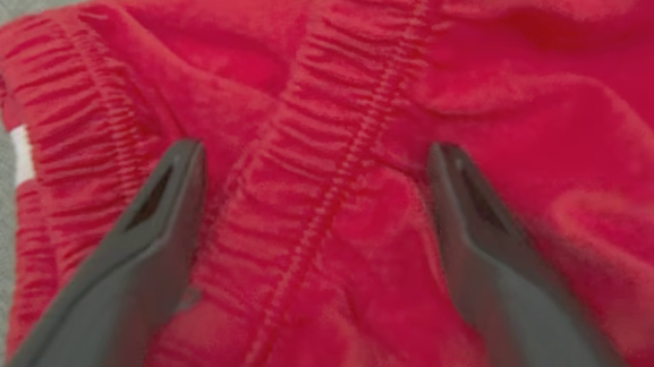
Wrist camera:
**Question:** Can you tell how far the surface at 176,10 is from the camera, in centimeters? Leave out the unit.
**Answer:** 11.3

**Question:** Depth to the elastic waistband @ 351,79, please. [centimeters] Leave out the unit.
**Answer:** 10.2

**Question:** Along the viewing direction, how far away is the surface at 101,84, in centimeters? Leave out the unit.
**Answer:** 10.5

**Question:** In this picture, how far from the camera is the surface at 431,68, in centimeters? Leave out the unit.
**Answer:** 10.2

**Question:** the depth at the surface at 158,196, in centimeters? Leave out the unit.
**Answer:** 9.1

**Question:** How far away from the viewer does the surface at 112,143 sit, in centimeters? Leave out the unit.
**Answer:** 10.3

**Question:** What's the length of the vector from the surface at 176,10 to the surface at 101,84, in centimeters? Leave out the unit.
**Answer:** 2.2

**Question:** Next, the distance between the surface at 395,79 and the elastic waistband @ 351,79. [centimeters] Leave out the unit.
**Answer:** 0.8

